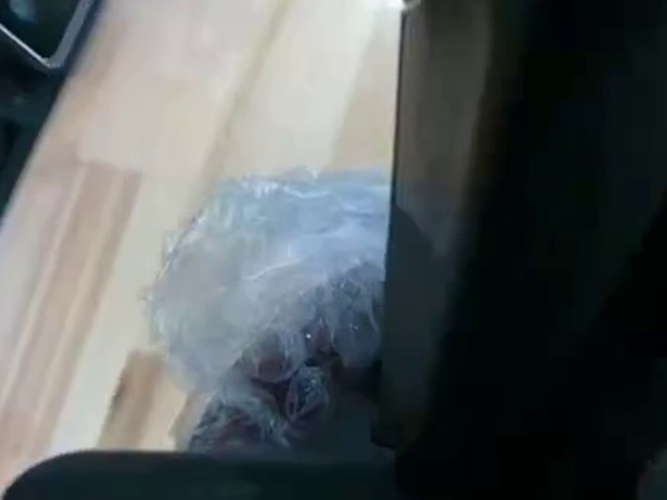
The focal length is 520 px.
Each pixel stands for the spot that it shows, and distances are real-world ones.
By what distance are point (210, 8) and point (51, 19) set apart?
51mm

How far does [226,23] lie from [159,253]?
3.22 inches

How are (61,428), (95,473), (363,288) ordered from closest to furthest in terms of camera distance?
1. (95,473)
2. (363,288)
3. (61,428)

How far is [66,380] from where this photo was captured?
160mm

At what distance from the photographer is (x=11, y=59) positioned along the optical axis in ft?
0.594

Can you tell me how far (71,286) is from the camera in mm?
166

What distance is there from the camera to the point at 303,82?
0.177 m

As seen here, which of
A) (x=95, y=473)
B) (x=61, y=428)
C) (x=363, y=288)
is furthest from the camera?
(x=61, y=428)

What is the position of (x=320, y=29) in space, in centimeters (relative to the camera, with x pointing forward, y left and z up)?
(18.1, 0.4, 7.5)

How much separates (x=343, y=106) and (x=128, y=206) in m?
0.075

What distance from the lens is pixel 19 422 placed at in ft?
0.520

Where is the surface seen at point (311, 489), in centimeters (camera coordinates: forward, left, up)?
(3.4, 0.1, -1.6)

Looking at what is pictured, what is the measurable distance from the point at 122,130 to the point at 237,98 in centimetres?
3.8

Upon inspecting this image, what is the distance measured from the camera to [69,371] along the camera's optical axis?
6.33 inches

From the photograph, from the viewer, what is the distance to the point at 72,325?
16.4cm

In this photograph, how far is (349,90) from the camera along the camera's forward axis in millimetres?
175

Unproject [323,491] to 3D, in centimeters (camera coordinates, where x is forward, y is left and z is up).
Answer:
(3.4, 0.1, -1.6)

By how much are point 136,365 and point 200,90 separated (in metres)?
0.090

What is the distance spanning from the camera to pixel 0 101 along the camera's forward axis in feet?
0.597

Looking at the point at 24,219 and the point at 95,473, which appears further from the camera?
the point at 24,219

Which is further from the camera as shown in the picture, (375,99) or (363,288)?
(375,99)

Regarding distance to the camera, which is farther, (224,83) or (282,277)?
(224,83)
